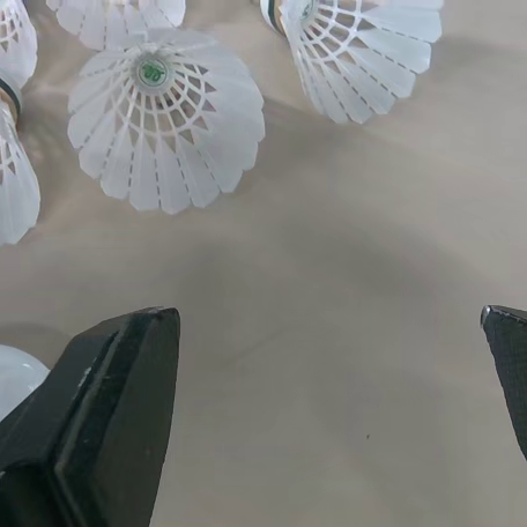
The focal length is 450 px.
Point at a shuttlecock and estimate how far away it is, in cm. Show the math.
Position in the image: (166, 110)
Endpoints: (80, 159), (257, 86)
Span in pixels = √((257 - 80)² + (159 - 86)²) = 191 px
Actual span ≈ 8.1 cm
Distance = focal length × actual span / span in pixels = 450 × 8.1 / 191 = 19.1 cm
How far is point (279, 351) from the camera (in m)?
0.140
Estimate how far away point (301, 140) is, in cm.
18.6
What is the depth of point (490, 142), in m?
0.182
